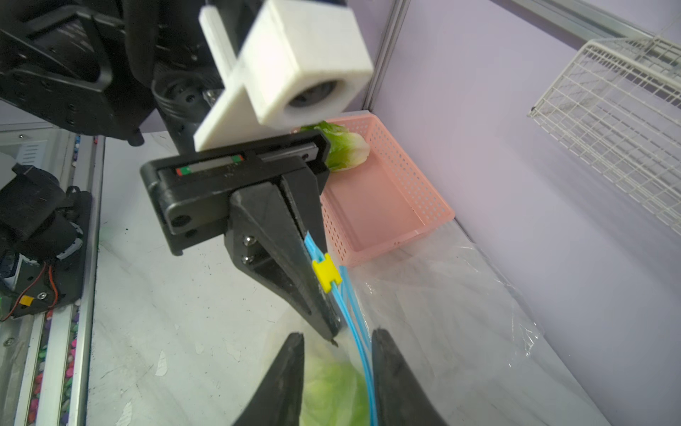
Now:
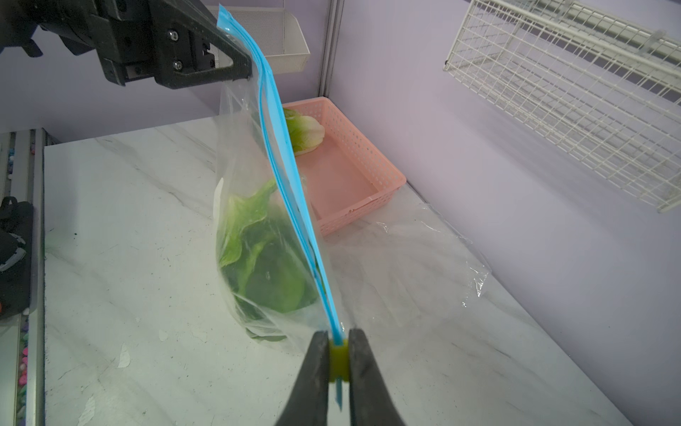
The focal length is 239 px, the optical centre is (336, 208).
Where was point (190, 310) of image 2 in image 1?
[226, 324]
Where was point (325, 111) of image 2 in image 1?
[372, 128]
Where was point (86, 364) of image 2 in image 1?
[126, 367]
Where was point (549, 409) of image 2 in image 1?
out of view
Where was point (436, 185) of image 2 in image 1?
[483, 222]
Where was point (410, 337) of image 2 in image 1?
[447, 390]
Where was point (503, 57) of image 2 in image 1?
[591, 103]
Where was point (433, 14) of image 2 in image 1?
[508, 45]
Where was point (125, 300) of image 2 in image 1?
[166, 304]
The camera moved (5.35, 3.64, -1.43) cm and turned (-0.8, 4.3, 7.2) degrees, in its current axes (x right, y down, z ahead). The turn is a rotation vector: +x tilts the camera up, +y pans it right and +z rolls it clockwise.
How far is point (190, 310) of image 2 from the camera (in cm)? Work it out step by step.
Same point in image 1: (226, 324)
Lens distortion: small, but non-square pixels can throw off triangulation
Estimated depth: about 37.5 cm
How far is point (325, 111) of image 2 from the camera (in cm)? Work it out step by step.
Same point in image 1: (372, 128)
Lens distortion: small
Without the rotation = (372, 128) rotated by (0.8, -4.3, -7.2) degrees = (344, 122)
Shift in x = 344 - 325 = 19 px
Pixels from centre = 344 - 336 = 8 px
Depth = (focal length * move right - pixels from centre * move ahead) / shift = (239 * 5.35 - 8 * (-1.43)) / 19 = (1278.65 - (-11.44)) / 19 = 1290.09 / 19 = 67.9 cm
